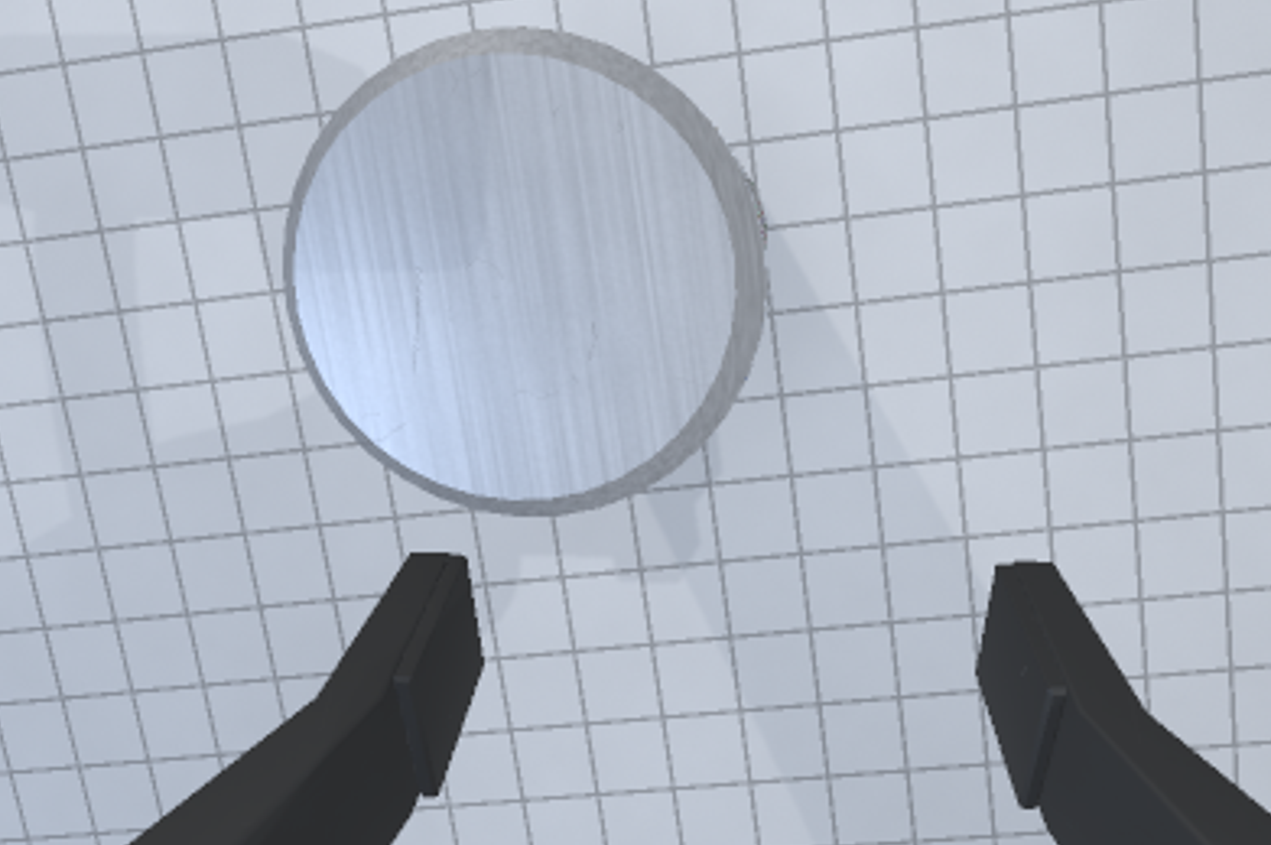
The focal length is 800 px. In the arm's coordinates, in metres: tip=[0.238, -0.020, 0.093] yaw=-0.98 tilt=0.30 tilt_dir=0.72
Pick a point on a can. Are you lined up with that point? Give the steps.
Can: pixel (524, 271)
Spot straight below the gripper: (748, 409)
Error right in the picture ~ -0.026 m
Error up in the picture ~ 0.050 m
Picture right, in the arm's axes = (cos(yaw), sin(yaw)) = (cos(-0.98), sin(-0.98)) = (0.557, -0.830)
Picture up, in the arm's axes = (-sin(yaw), cos(yaw)) = (0.830, 0.557)
Move = error right * picture right + error up * picture up = -0.026 * (0.557, -0.830) + 0.050 * (0.830, 0.557) = (0.027, 0.049) m
Target = tip + move = (0.238, -0.020) + (0.027, 0.049) = (0.265, 0.029) m
Length of the move = sqrt(0.027**2 + 0.049**2) = 0.056 m
Lined up (within 0.02 m)? 0.056 >= 0.02, so no
